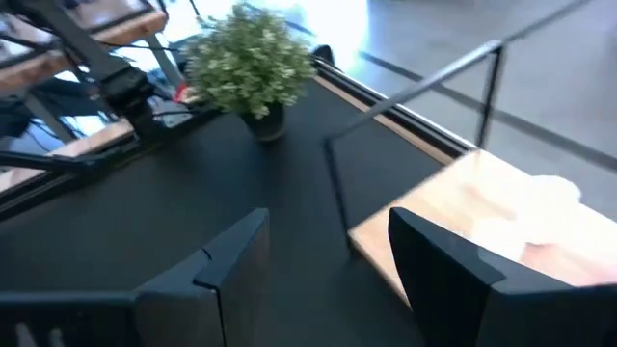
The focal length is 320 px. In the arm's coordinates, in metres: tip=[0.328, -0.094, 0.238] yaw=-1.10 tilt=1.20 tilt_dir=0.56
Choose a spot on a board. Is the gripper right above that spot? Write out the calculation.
Board: at (463, 217)
Where the gripper would land: below the image
Error right in the image ≈ 0.107 m
Error up in the image ≈ 0.138 m
Image right, in the arm's axes = (cos(yaw), sin(yaw)) = (cos(-1.10), sin(-1.10)) = (0.454, -0.891)
Image up, in the arm's axes = (-sin(yaw), cos(yaw)) = (0.891, 0.454)
Move = error right · image right + error up · image up = 0.107 · (0.454, -0.891) + 0.138 · (0.891, 0.454) = (0.172, -0.033) m
New position = tip + move = (0.328, -0.094) + (0.172, -0.033) = (0.500, -0.127) m
Length of the move = √(0.172² + (-0.033)²) = 0.175 m
Lined up (within 0.02 m)? 0.175 ≥ 0.02, so no
